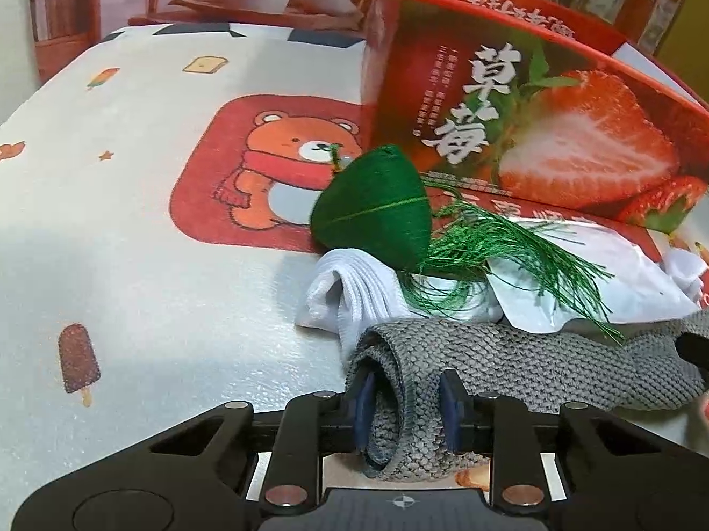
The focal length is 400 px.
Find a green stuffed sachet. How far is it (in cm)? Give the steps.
Location: (374, 206)
Endpoints: (363, 250), (396, 147)
Size in the image = sqrt((396 - 363)^2 + (250 - 147)^2) = 108 px
Physical size ≈ 4.9 cm
Distance = focal length * physical size / size in the image = 400 * 4.9 / 108 = 18.1 cm
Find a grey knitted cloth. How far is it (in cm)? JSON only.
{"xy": [547, 371], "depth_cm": 16.3}
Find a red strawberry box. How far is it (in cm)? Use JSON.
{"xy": [502, 90], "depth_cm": 21.6}
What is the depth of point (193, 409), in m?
0.14
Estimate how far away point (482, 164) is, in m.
0.26
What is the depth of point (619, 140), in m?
0.24
